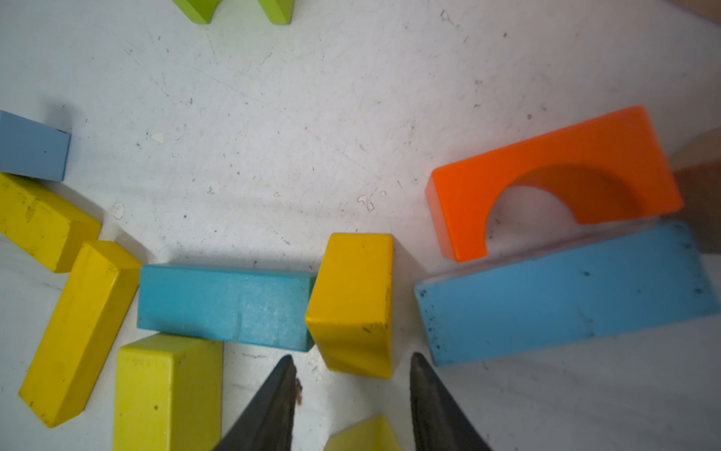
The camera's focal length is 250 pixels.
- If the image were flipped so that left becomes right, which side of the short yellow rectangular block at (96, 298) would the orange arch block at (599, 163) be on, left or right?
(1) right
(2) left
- 2
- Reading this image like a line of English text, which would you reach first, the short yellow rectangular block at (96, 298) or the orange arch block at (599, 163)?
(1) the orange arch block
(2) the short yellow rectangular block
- 2
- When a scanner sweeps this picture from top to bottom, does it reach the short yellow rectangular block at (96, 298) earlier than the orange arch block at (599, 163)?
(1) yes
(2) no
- 2
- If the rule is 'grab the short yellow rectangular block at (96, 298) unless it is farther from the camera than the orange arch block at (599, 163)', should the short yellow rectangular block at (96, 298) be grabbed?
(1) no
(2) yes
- 1
